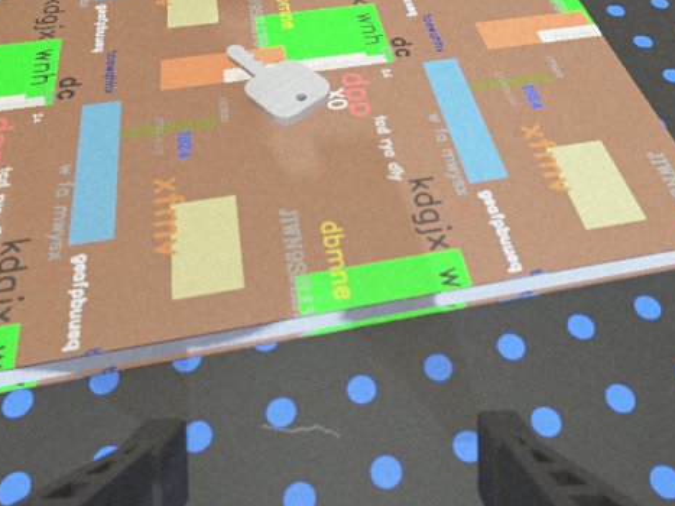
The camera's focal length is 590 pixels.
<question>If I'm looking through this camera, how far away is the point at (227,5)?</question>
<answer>24.2 centimetres</answer>
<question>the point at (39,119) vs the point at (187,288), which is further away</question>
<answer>the point at (39,119)</answer>
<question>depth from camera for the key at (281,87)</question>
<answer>20.8 centimetres</answer>
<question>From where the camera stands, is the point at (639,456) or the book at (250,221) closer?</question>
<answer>the point at (639,456)</answer>
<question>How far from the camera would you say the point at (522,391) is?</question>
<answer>16.3 centimetres</answer>
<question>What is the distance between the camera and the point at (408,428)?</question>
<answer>15.9 centimetres</answer>
